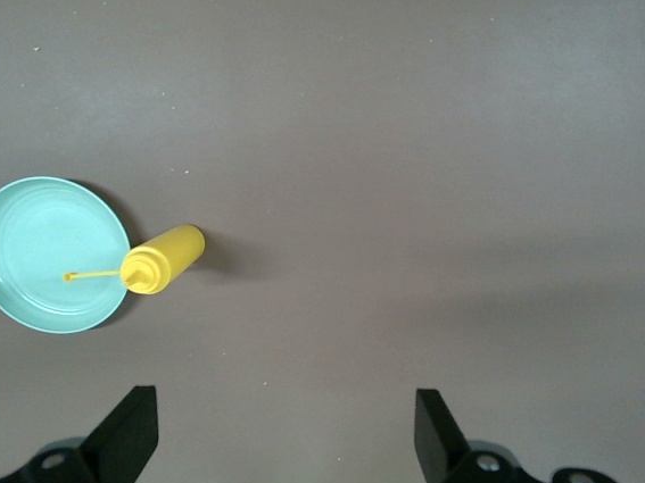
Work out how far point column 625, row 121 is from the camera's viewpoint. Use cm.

52.0 centimeters.

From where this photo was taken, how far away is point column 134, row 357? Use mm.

588 millimeters.

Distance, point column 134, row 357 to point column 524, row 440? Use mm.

542 millimeters.

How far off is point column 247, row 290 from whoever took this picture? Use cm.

56.6 centimeters.

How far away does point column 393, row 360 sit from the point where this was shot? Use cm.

58.2 centimeters.

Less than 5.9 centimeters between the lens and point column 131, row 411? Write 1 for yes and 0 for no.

0

